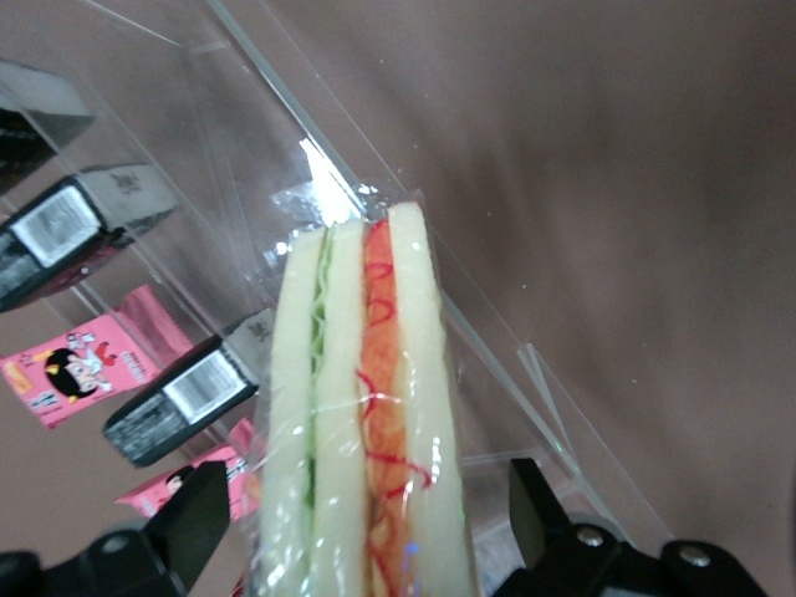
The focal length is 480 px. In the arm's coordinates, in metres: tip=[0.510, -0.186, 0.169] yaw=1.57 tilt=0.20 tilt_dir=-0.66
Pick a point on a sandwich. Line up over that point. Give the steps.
Sandwich: pixel (362, 424)
Going straight down, the gripper lands at: (373, 463)
Offset right in the image ≈ 0.003 m
Offset up in the image ≈ 0.029 m
Image right, in the arm's axes = (cos(yaw), sin(yaw)) = (cos(1.57), sin(1.57)) = (0.001, 1.000)
Image up, in the arm's axes = (-sin(yaw), cos(yaw)) = (-1.000, 0.001)
Move = offset right × image right + offset up × image up = 0.003 × (0.001, 1.000) + 0.029 × (-1.000, 0.001) = (-0.029, 0.003) m
New position = tip + move = (0.510, -0.186) + (-0.029, 0.003) = (0.481, -0.183) m
Distance to move = √((-0.029)² + 0.003²) = 0.029 m
Lined up before the move (within 0.02 m)? 0.029 ≥ 0.02, so no
